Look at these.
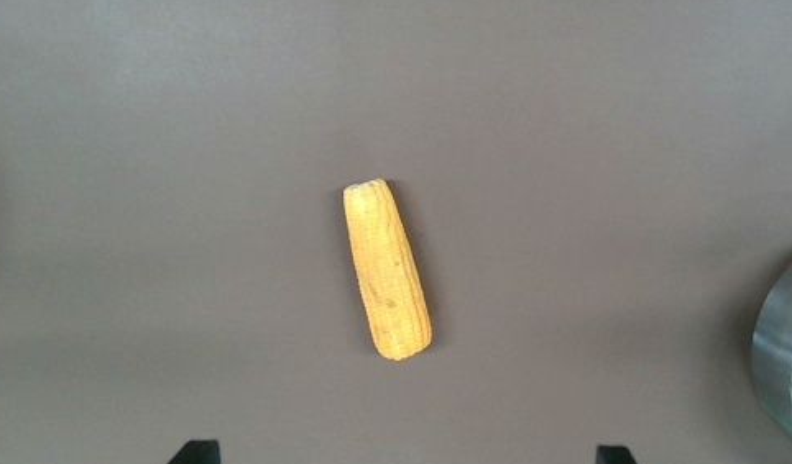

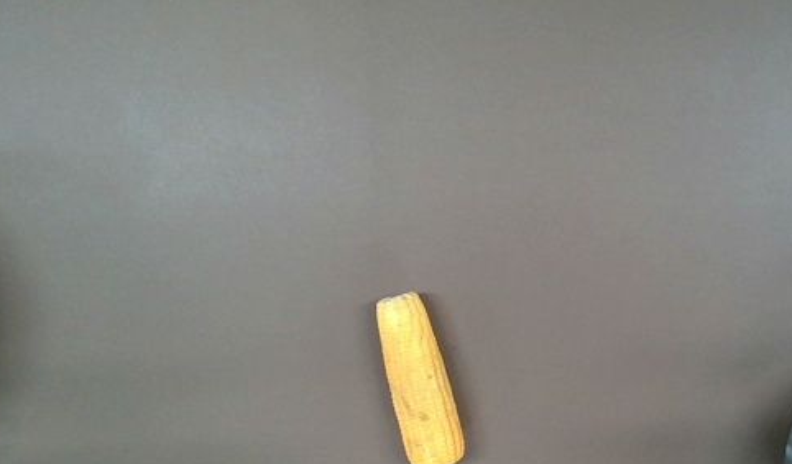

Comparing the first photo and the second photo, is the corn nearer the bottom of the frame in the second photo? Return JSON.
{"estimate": "yes"}
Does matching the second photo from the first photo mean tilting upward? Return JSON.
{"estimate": "yes"}
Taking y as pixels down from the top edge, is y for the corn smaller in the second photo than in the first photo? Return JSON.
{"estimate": "no"}
